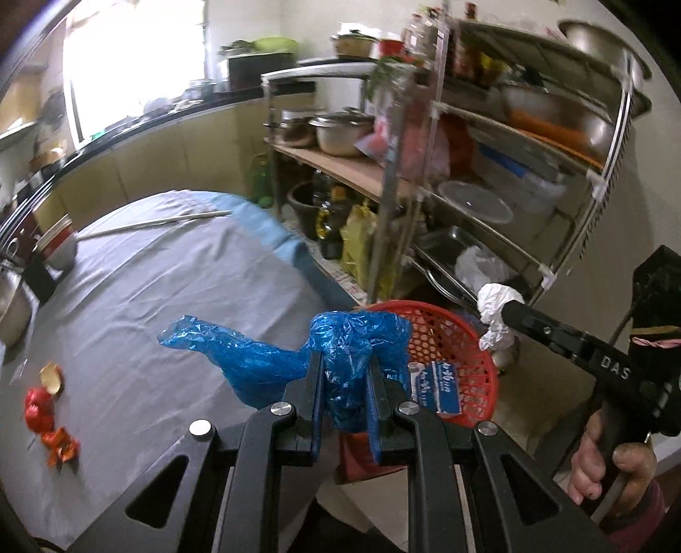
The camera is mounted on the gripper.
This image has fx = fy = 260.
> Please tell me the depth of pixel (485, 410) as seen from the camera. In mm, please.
Depth: 283 mm.
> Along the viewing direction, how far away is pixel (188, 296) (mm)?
321 mm or so.
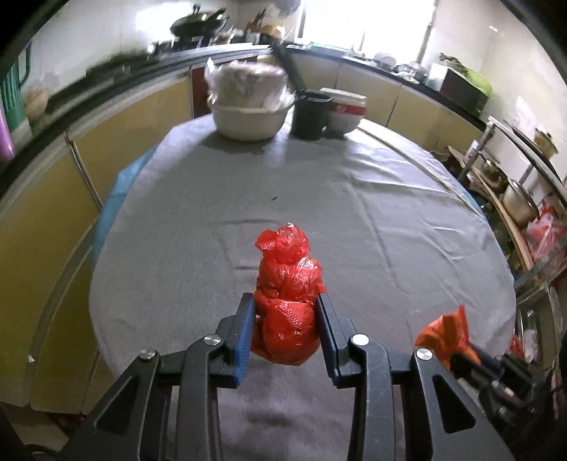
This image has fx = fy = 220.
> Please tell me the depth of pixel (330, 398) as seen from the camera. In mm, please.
Depth: 170 mm.
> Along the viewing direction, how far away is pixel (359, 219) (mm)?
315 mm or so.
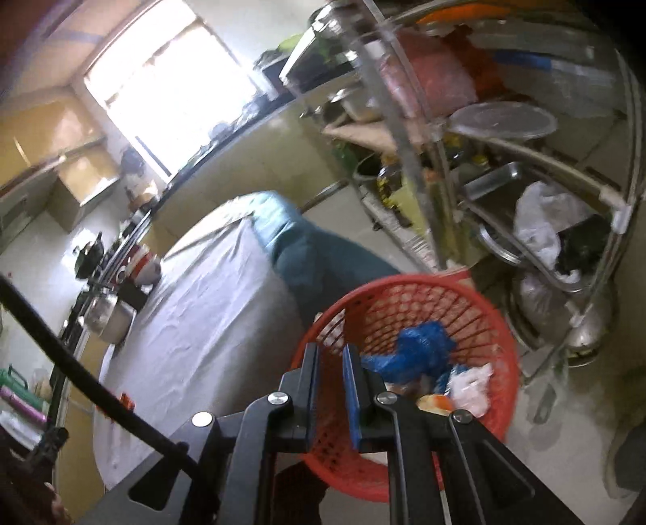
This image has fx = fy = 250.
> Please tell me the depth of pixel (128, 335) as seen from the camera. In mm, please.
Depth: 567 mm.
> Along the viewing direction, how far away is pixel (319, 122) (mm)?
837 mm or so.
